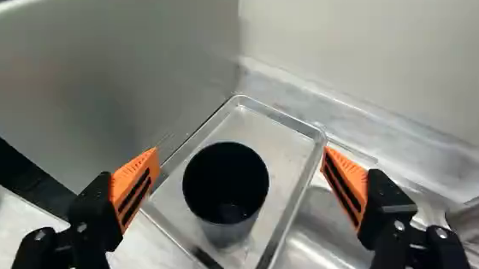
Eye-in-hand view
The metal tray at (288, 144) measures 238 millimeters across.
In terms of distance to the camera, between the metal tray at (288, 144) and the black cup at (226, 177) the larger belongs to the metal tray.
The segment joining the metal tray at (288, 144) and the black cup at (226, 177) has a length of 202 millimeters.
